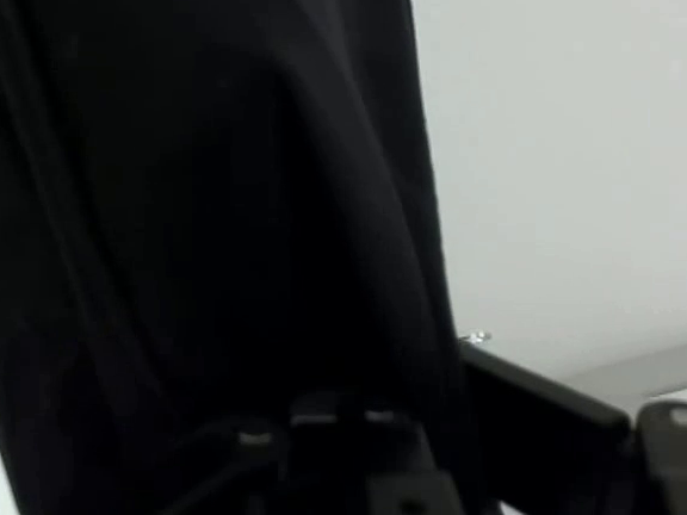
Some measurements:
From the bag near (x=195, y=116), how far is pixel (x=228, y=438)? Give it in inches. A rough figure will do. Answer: Around 2 inches.
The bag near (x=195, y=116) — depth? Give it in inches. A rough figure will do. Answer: Around 5 inches.
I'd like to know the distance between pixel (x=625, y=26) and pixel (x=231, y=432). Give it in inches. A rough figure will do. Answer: Around 21 inches.
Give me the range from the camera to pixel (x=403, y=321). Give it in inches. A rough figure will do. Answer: Around 6 inches.
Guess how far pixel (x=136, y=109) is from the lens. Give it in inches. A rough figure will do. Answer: Around 5 inches.
